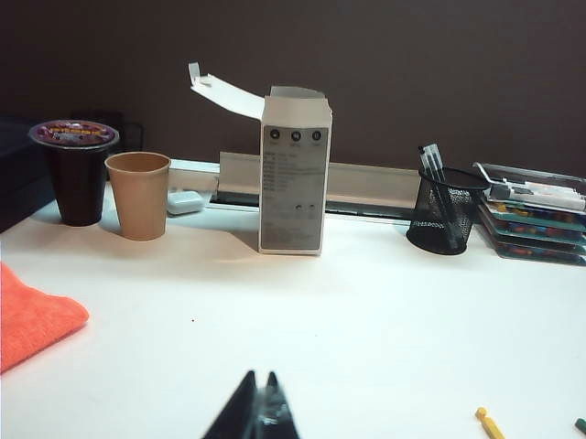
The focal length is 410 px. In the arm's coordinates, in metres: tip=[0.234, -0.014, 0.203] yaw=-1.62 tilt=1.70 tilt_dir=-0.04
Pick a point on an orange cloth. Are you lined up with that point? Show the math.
Orange cloth: pixel (32, 315)
Going straight down, the gripper lands: below the picture
Offset right in the picture ≈ -0.213 m
Offset up in the picture ≈ 0.228 m
Picture right, in the arm's axes = (cos(yaw), sin(yaw)) = (cos(-1.62), sin(-1.62)) = (-0.049, -0.999)
Picture up, in the arm's axes = (-sin(yaw), cos(yaw)) = (0.999, -0.049)
Move = offset right × picture right + offset up × picture up = -0.213 × (-0.049, -0.999) + 0.228 × (0.999, -0.049) = (0.238, 0.202) m
New position = tip + move = (0.234, -0.014) + (0.238, 0.202) = (0.472, 0.188) m
Length of the move = √(0.238² + 0.202²) = 0.312 m
Lined up (within 0.02 m)? 0.312 ≥ 0.02, so no
